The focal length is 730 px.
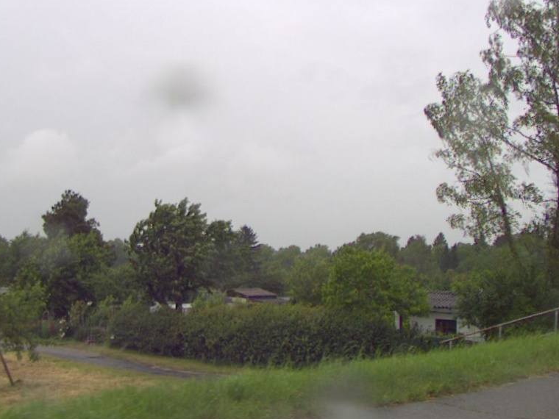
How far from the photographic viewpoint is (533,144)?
102ft

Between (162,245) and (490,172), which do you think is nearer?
(490,172)

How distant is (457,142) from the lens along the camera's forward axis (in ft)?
106

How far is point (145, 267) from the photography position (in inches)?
1308

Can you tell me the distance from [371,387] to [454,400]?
957 mm

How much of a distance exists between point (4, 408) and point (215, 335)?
1279cm

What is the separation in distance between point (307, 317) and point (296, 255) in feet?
30.2

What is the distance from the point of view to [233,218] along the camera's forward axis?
3580 cm

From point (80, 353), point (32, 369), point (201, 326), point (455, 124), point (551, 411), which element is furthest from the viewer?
point (455, 124)

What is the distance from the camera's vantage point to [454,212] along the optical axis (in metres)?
34.1

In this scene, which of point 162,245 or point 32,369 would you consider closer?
point 32,369

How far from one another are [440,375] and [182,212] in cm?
2408

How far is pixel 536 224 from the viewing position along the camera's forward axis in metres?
33.6

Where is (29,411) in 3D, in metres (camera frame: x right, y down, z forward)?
(-5.10, 3.98, 14.15)

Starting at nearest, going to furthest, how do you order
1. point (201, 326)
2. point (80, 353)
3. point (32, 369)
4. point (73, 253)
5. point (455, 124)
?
1. point (32, 369)
2. point (201, 326)
3. point (80, 353)
4. point (455, 124)
5. point (73, 253)

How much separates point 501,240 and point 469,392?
2541 cm

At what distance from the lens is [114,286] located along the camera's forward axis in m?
41.6

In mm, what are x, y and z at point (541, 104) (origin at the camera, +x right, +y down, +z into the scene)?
(9241, -3534, 28963)

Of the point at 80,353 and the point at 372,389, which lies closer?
the point at 372,389

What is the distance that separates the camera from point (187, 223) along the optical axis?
3112cm

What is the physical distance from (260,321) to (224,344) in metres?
2.04

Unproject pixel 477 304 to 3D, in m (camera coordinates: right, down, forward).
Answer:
(7.02, 3.39, 27.98)

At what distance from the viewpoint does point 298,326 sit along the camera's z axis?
24092mm
